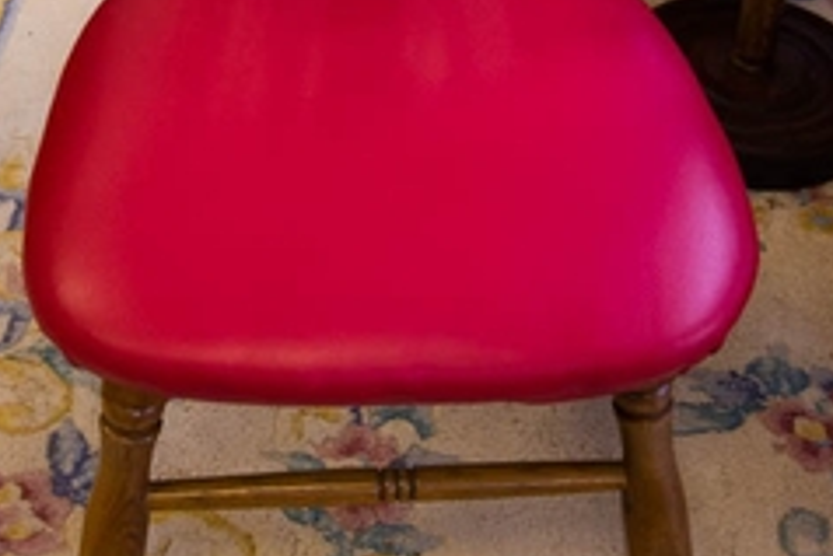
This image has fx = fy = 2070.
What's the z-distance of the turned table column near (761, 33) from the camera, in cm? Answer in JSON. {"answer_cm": 191.1}
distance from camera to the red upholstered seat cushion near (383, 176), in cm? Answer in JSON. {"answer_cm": 124.9}
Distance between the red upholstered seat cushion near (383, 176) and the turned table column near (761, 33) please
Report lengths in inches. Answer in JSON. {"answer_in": 29.5}
